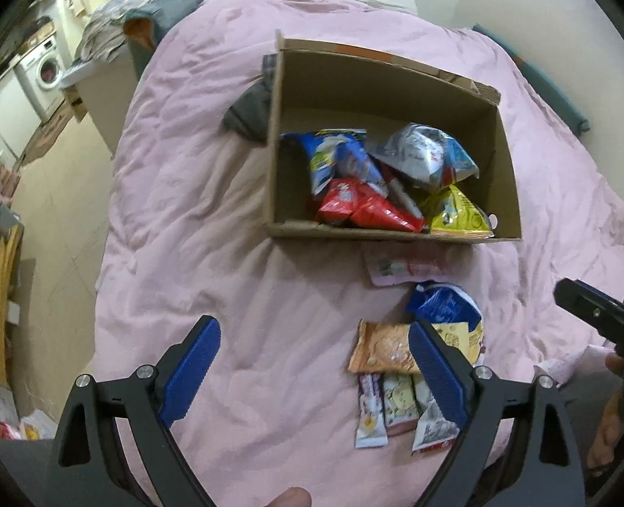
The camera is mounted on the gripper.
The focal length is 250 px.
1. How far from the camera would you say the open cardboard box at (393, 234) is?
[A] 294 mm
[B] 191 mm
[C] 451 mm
B
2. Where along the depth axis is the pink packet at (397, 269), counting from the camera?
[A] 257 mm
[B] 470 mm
A
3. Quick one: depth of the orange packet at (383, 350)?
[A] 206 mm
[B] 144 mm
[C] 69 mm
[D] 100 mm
A
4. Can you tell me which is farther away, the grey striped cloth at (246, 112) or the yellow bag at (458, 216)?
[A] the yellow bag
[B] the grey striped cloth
B
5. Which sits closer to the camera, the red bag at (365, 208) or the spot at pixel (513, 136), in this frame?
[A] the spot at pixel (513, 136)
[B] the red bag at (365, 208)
B
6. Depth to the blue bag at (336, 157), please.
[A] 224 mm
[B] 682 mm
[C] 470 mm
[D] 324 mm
A
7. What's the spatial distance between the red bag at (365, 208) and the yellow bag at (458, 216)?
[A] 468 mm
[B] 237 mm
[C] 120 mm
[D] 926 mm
C
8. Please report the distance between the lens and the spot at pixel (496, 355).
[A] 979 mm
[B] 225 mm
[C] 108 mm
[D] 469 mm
B
